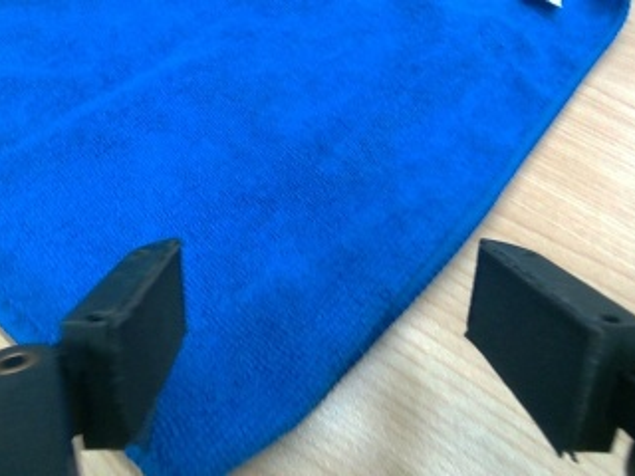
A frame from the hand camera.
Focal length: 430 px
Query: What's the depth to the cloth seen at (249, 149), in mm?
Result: 163
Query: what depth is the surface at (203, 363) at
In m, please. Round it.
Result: 0.11
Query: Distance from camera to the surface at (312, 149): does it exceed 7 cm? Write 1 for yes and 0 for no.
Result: 1
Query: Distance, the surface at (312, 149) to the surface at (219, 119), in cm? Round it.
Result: 4
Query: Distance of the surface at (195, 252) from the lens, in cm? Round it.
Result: 13
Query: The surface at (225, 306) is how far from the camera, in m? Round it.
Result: 0.12
